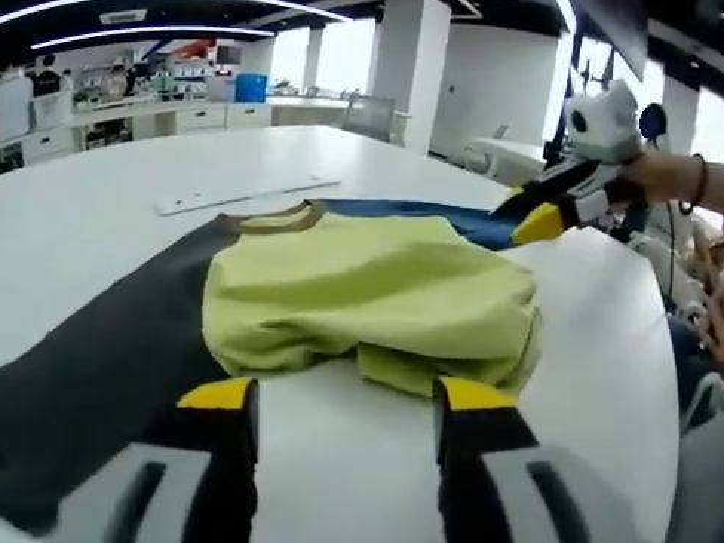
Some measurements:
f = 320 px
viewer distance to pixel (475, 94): 4.242 m.
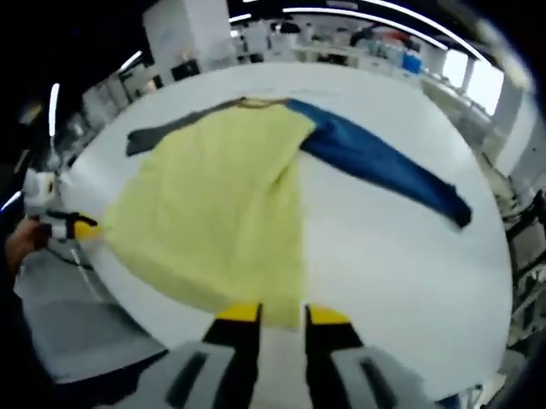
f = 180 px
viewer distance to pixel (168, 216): 0.201 m.
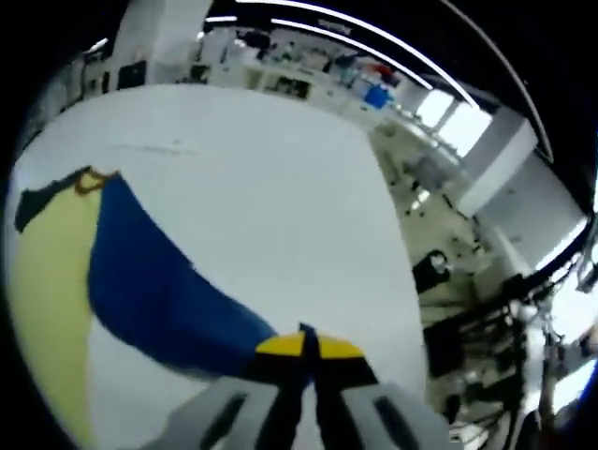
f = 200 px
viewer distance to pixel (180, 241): 0.208 m.
